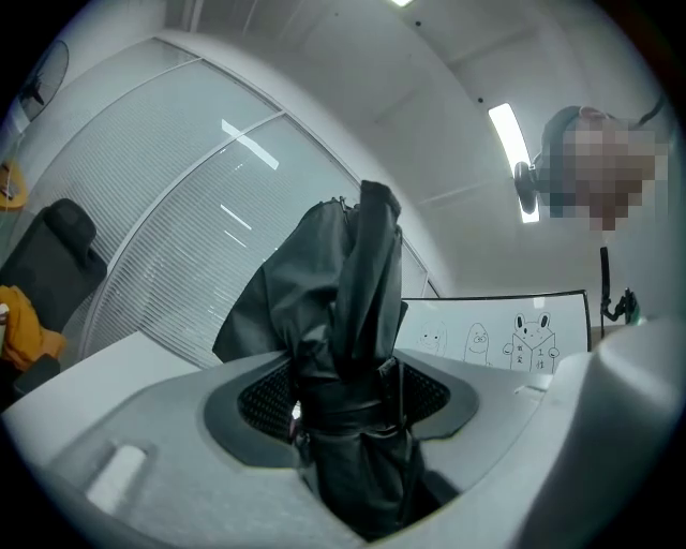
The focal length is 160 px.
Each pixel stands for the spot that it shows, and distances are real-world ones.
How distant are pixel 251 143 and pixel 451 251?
10.072 ft

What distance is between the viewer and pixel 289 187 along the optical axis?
0.95m

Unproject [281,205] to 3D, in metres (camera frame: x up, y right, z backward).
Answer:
(0.408, -0.369, -0.913)

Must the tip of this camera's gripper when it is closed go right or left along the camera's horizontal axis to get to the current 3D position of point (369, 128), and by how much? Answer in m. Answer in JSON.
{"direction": "right", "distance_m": 0.317}

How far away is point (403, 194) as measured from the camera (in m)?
1.80

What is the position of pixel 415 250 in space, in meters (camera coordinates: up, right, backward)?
(0.257, 0.866, -1.803)

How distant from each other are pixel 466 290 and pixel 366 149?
302.0 centimetres

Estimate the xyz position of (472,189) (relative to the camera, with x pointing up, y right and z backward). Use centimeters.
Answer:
(103.6, 162.5, -156.6)

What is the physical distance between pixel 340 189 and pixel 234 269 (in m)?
0.95

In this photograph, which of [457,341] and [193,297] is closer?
[193,297]

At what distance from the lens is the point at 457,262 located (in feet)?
8.52

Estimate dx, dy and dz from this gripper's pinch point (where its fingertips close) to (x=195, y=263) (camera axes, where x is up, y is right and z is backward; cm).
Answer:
(9.7, -72.2, -52.1)

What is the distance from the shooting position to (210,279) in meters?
0.67

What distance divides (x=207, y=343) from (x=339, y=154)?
63.78 inches

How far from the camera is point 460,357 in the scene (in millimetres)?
705

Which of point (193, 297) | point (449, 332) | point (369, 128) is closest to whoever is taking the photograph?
point (193, 297)

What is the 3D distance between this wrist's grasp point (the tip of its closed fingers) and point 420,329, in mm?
1090

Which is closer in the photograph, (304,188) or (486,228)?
(304,188)

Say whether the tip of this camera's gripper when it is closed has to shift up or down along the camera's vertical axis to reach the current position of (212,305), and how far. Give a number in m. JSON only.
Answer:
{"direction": "down", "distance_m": 0.110}

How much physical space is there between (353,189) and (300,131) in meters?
0.64

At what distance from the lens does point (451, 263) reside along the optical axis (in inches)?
99.95

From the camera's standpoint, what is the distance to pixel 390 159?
1.72 m

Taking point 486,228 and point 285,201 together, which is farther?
point 486,228

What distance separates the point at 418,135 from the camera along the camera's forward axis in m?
1.44

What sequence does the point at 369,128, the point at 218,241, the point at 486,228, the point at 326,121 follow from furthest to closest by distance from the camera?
the point at 486,228, the point at 369,128, the point at 326,121, the point at 218,241

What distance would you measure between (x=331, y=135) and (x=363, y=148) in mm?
403

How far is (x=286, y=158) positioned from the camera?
0.94 metres
